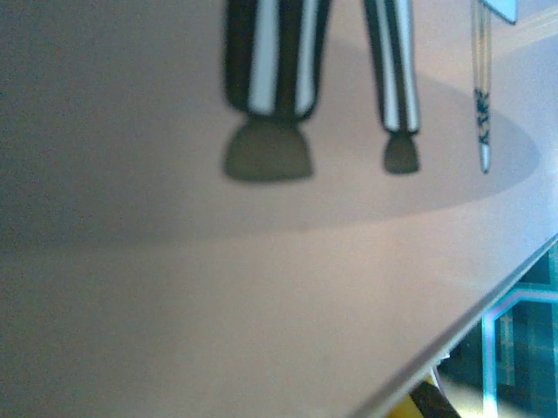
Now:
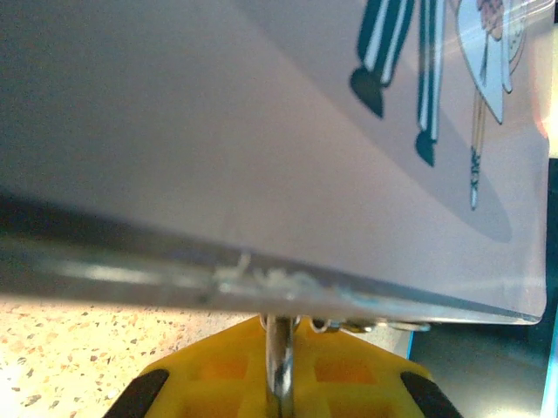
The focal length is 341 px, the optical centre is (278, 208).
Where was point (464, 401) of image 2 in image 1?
out of view
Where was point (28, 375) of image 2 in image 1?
out of view
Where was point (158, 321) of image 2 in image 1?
out of view
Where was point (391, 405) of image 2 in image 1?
on the gripper
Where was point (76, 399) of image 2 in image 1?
out of view
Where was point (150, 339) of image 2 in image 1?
out of view
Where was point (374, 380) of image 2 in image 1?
on the gripper
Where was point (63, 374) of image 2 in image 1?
out of view
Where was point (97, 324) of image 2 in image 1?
out of view
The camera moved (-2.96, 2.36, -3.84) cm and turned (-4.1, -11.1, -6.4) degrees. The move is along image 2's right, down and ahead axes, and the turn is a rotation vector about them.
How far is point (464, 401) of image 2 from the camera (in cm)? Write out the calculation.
Match in image 1: out of view, so can't triangulate
Depth ~ 58.7 cm
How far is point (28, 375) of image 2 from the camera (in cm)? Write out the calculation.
Match in image 1: out of view, so can't triangulate
Depth ~ 11.0 cm
